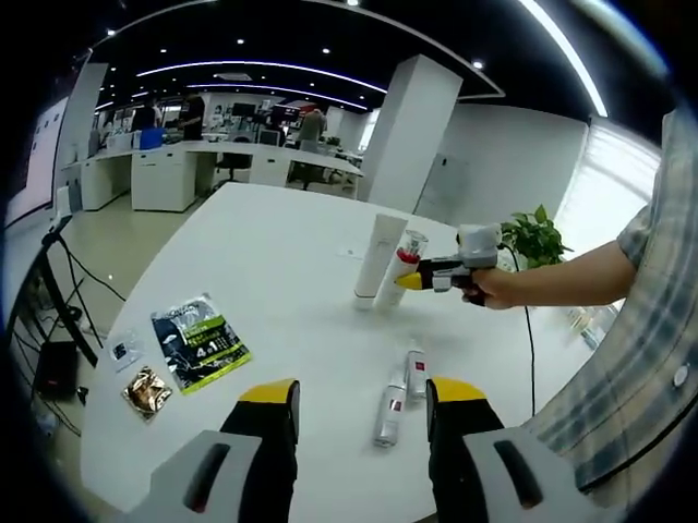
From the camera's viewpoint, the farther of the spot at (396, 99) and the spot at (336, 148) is the spot at (336, 148).
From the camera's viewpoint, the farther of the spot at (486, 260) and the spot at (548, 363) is the spot at (548, 363).
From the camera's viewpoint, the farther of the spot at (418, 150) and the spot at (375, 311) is the spot at (418, 150).
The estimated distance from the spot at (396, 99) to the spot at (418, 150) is 0.7 m.
